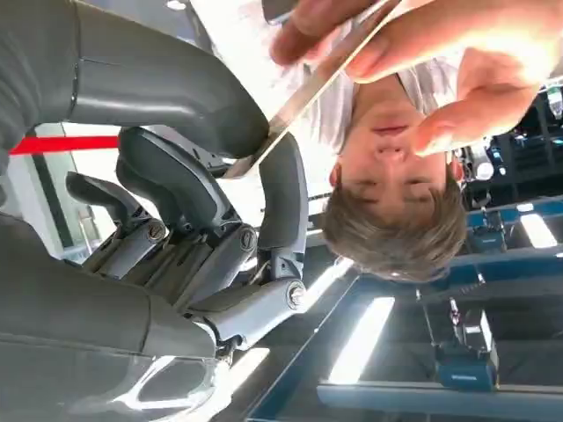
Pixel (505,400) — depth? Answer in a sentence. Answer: Looking through the camera, pixel (505,400) is about 209.0 cm away.
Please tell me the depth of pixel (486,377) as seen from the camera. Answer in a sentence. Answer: Seen from the camera, pixel (486,377) lies at a depth of 194.6 cm.
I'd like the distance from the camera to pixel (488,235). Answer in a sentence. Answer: Pixel (488,235) lies at roughly 419.2 cm from the camera.
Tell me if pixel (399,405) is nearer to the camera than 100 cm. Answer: No.
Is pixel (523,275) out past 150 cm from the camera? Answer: Yes.
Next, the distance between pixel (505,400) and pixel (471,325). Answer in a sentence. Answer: The real-world distance between pixel (505,400) and pixel (471,325) is approximately 49.6 cm.
